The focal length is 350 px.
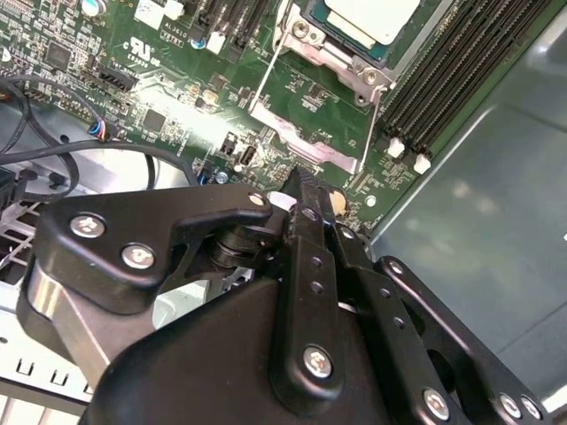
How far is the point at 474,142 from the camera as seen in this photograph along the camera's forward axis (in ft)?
0.662

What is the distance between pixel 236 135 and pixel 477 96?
0.476 feet

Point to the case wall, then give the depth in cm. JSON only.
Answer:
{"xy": [478, 230], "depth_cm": 17.1}

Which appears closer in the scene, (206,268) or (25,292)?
(25,292)

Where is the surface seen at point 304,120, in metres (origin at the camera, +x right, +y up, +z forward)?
(0.014, 0.054, 0.211)

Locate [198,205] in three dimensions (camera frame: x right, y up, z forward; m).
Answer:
(-0.023, 0.001, 0.095)

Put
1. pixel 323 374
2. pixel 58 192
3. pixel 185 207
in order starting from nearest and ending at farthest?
pixel 323 374 < pixel 185 207 < pixel 58 192

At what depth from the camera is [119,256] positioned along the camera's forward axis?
0.219ft

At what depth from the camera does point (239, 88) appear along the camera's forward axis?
0.202 m

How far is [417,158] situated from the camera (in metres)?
0.212

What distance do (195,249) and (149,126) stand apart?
140 mm

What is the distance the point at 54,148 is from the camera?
19.9cm

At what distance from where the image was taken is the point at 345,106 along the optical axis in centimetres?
20.8

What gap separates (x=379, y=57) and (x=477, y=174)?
0.082 metres

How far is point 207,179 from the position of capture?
22.6 cm

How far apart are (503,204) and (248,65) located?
0.489 ft

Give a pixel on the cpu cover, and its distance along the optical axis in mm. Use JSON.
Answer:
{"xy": [306, 146], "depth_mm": 219}

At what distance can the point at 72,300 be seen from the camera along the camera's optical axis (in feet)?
0.214

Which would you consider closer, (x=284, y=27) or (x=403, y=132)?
(x=284, y=27)
